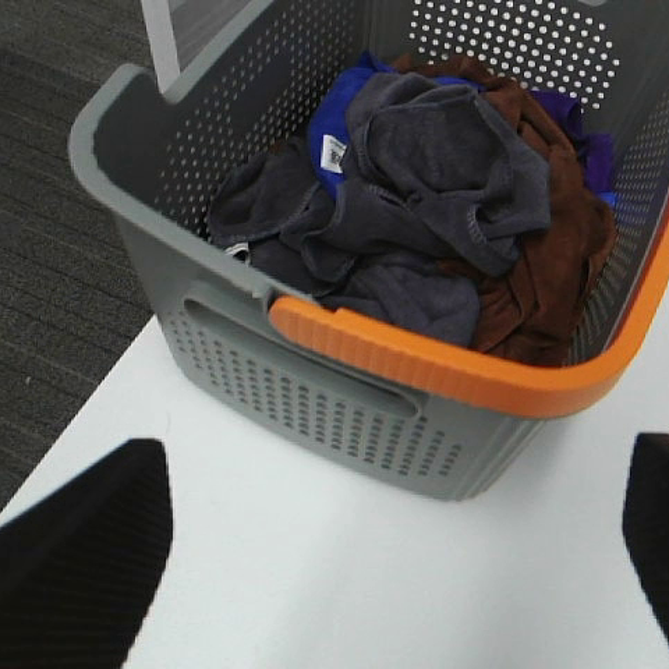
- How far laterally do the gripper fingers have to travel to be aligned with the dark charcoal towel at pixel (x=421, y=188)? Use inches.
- Roughly 0.8 inches to the right.
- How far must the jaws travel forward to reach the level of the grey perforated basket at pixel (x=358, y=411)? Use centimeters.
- 20.1 centimeters or so.
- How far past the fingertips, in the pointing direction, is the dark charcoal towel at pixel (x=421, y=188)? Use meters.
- Roughly 0.336 meters ahead of the tips.
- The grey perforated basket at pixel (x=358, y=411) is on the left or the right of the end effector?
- The grey perforated basket at pixel (x=358, y=411)? left.
